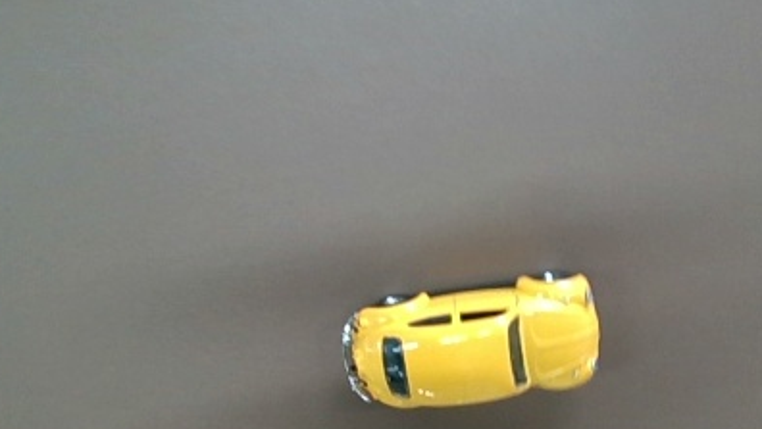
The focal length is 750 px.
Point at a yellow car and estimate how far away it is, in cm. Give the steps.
Position in the image: (478, 345)
Opposite edges: (345, 362), (598, 324)
Span in the image = √((598 − 345)² + (362 − 324)²) = 256 px
Physical span ≈ 10.9 cm
Distance = focal length × physical span / span in the image = 750 × 10.9 / 256 = 31.9 cm
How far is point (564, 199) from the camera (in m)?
0.319
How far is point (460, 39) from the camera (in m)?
0.306
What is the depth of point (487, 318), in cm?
30.4
